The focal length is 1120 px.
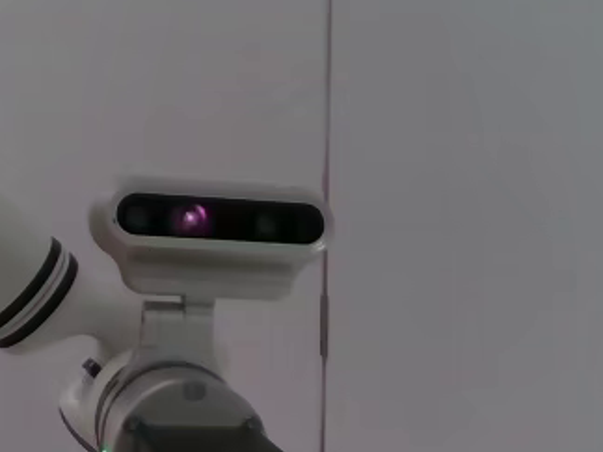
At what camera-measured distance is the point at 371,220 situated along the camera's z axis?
77.4 cm

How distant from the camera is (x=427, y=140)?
77.6 centimetres

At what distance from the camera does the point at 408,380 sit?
0.78 meters

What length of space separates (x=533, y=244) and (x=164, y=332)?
366 millimetres

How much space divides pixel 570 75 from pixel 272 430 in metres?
0.32

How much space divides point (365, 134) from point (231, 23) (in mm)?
118

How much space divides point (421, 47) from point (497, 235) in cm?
13.8

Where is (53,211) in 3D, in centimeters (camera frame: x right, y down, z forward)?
(-16.7, -1.0, 74.7)

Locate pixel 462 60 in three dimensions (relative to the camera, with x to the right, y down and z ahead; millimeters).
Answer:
(108, -112, 775)

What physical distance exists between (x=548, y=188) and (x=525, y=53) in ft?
0.31

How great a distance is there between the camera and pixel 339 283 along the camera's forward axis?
77.4cm

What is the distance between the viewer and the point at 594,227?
2.598 feet

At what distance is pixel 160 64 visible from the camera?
29.59 inches

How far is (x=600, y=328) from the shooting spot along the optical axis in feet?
2.61

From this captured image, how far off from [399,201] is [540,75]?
128 mm

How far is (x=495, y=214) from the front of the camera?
0.78 metres

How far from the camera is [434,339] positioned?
783mm

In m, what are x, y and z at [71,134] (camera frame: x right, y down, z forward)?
(-0.154, -0.061, 0.747)
